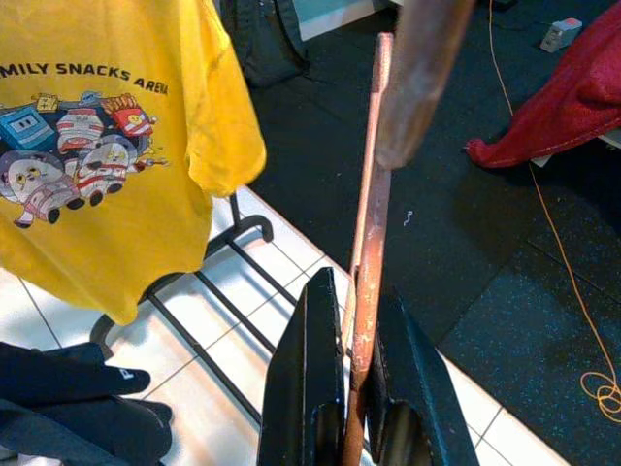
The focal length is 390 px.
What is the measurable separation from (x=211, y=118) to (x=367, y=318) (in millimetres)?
465

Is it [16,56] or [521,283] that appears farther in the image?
[521,283]

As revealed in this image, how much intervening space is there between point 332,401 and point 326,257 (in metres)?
0.99

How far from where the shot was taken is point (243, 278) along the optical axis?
3.241ft

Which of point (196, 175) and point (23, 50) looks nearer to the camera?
point (23, 50)

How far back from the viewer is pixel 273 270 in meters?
1.01

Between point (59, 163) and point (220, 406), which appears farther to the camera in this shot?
point (220, 406)

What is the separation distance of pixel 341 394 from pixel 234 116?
477 millimetres

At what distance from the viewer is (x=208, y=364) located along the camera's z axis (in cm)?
85.3

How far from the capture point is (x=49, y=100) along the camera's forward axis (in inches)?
16.85

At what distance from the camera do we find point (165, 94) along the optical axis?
0.49 meters

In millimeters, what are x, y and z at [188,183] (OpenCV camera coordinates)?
(-188, -68, 610)

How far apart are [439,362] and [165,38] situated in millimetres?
472

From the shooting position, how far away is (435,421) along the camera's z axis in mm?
65

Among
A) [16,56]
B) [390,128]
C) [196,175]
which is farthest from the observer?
[196,175]

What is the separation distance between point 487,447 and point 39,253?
848 mm

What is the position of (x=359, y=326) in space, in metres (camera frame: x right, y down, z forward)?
(0.009, 0.019, 0.077)

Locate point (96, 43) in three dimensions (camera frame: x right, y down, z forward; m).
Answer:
(-0.227, -0.195, 0.419)

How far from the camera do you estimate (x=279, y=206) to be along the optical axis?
1163mm

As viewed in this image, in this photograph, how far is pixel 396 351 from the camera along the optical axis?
0.247 ft

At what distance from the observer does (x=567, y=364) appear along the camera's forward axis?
0.88m

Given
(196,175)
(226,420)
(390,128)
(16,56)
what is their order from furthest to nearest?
1. (226,420)
2. (196,175)
3. (16,56)
4. (390,128)

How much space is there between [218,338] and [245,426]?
194 millimetres
